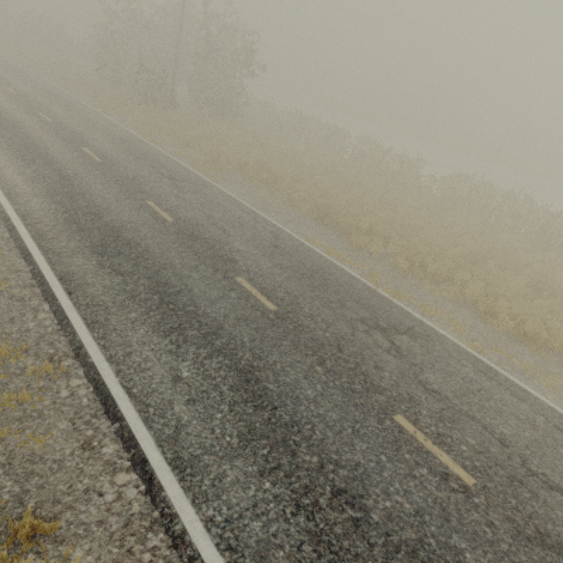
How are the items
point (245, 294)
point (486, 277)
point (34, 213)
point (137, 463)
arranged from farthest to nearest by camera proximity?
point (486, 277), point (34, 213), point (245, 294), point (137, 463)

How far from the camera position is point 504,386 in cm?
862

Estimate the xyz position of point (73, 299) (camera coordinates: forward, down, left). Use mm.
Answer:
(8421, 375, 3804)

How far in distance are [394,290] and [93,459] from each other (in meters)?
8.69

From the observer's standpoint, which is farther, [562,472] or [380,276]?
[380,276]

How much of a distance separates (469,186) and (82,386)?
21.3 m

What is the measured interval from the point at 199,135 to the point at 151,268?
60.0ft

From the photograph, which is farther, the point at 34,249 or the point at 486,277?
the point at 486,277

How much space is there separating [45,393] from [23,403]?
316mm

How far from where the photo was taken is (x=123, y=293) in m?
8.86

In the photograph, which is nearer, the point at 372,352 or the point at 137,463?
the point at 137,463

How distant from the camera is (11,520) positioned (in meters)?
4.55

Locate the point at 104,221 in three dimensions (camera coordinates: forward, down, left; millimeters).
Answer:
(11868, -1432, 4464)

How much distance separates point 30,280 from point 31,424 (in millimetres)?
4006

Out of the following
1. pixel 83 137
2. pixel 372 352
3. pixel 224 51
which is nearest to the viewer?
pixel 372 352

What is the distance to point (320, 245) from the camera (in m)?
14.2

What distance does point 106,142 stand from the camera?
63.8 feet

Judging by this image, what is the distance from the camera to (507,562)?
4851 mm

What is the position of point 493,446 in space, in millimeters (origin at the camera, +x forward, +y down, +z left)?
(6730, 2623, -3349)

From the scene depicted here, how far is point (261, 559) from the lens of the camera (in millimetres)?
4448

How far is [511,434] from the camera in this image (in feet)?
23.5

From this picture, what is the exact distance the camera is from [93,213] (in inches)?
482

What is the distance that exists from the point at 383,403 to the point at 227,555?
12.0 feet
